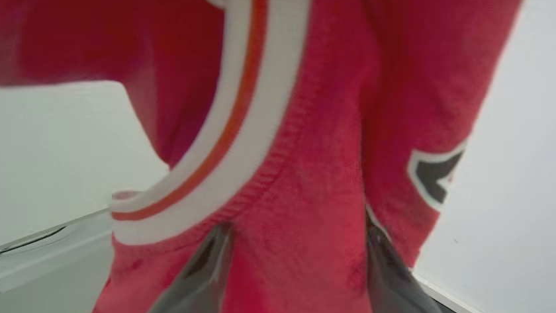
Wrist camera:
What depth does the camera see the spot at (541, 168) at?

46.6 centimeters

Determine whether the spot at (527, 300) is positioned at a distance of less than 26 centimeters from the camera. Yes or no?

no

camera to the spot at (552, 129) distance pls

44.8 centimeters

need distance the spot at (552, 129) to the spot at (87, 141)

83.4 centimeters

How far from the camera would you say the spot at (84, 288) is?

64.2 centimeters

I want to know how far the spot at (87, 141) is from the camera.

70.0 centimeters

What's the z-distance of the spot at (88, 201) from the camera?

73.0 centimeters

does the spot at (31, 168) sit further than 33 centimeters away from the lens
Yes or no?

yes

